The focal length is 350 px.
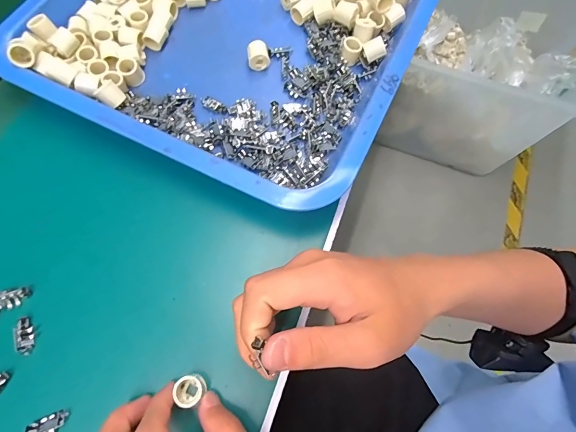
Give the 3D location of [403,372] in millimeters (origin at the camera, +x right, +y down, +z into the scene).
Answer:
(134, 180, 403)

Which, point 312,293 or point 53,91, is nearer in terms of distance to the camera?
point 312,293

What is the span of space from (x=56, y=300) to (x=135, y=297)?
2.25 inches

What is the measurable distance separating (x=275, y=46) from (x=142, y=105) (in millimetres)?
143

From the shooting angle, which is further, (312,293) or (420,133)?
(420,133)

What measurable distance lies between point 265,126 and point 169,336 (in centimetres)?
20.3

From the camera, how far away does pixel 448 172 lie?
1158 mm

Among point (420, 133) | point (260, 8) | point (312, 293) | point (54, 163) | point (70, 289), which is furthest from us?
point (420, 133)

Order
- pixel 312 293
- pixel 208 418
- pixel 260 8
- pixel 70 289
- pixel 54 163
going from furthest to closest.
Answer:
pixel 260 8, pixel 54 163, pixel 70 289, pixel 208 418, pixel 312 293

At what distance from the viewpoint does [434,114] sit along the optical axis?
1.003 meters

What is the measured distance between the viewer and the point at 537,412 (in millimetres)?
285

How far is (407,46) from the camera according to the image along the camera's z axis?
0.322 m

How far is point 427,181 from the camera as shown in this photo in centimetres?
116.2

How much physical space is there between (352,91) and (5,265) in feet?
1.091

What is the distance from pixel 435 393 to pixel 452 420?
7.0 centimetres

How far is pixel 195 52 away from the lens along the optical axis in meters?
0.348

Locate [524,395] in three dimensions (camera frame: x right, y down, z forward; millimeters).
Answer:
(203, 154, 302)

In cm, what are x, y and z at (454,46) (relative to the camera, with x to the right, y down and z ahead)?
(43.3, -44.1, 91.6)

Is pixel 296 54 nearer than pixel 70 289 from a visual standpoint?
No

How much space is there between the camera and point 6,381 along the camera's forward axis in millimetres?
239

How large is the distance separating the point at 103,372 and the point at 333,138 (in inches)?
10.47

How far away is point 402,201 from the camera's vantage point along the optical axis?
45.57 inches

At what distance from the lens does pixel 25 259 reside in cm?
27.9
